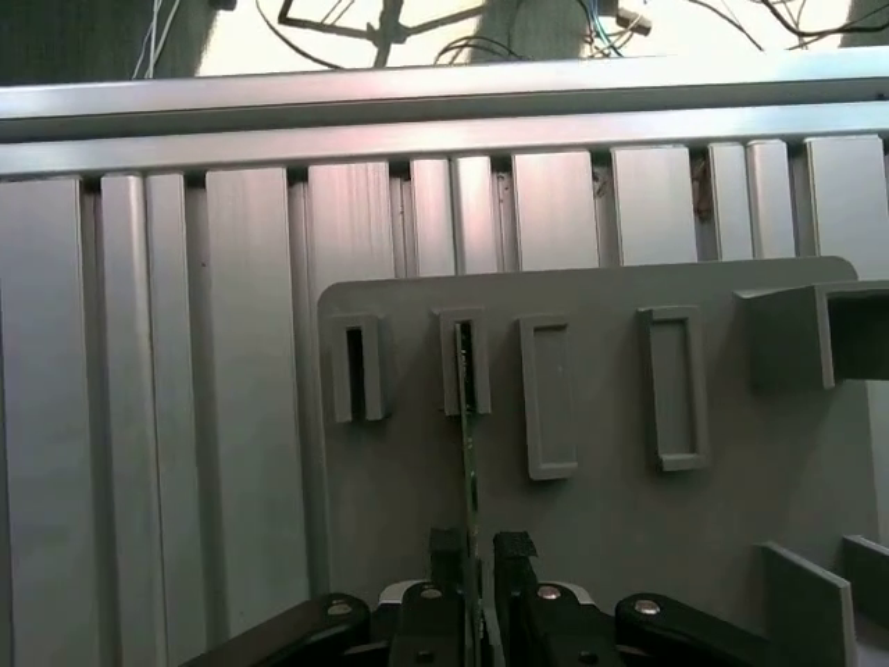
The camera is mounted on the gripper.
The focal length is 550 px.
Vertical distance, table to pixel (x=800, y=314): 35 millimeters
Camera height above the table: 210 millimeters
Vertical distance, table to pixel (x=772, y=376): 17 millimeters
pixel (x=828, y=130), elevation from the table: 0 millimeters
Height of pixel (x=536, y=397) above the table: 15 millimeters
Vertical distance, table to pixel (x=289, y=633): 112 millimeters
